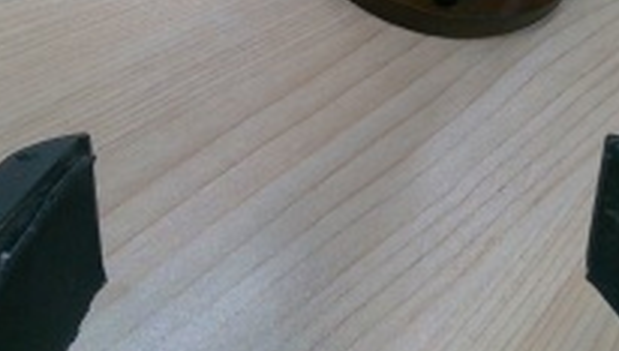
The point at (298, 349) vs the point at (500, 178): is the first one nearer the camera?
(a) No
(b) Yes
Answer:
b
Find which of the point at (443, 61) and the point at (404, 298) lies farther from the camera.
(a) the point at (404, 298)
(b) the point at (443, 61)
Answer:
b
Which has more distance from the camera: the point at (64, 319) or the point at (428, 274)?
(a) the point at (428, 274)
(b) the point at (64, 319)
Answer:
a
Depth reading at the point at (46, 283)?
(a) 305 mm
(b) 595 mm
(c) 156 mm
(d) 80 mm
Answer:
d
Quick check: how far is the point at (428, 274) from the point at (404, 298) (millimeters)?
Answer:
10 mm.
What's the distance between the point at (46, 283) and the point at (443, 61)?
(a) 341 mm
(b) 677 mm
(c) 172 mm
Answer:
c
